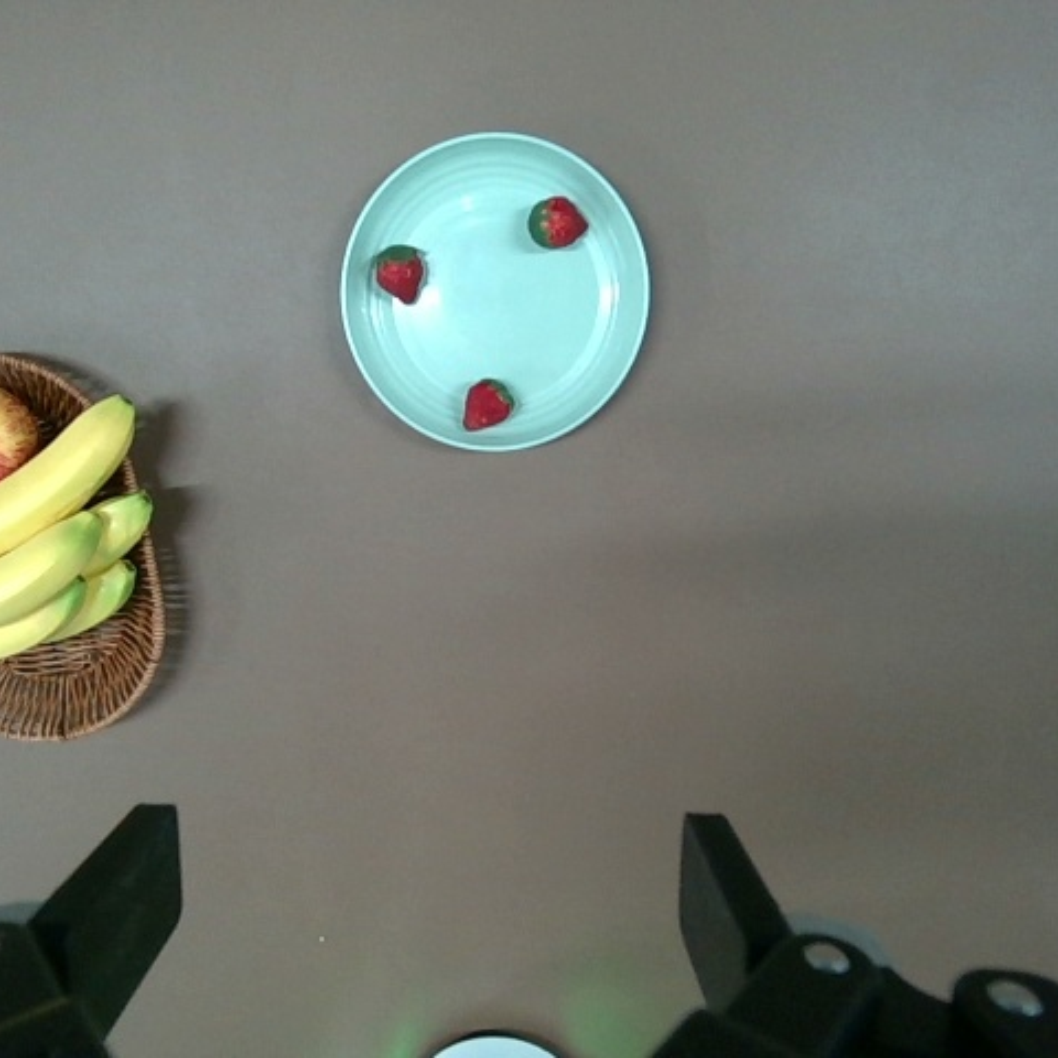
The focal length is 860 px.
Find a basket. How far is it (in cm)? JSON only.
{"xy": [54, 693], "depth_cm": 62.8}
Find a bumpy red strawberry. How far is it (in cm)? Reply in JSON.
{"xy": [397, 263], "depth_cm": 53.6}
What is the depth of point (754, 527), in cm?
60.3
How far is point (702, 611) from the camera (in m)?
0.618
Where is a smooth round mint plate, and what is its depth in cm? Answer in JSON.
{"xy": [519, 314], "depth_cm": 56.9}
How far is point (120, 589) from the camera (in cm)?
57.5
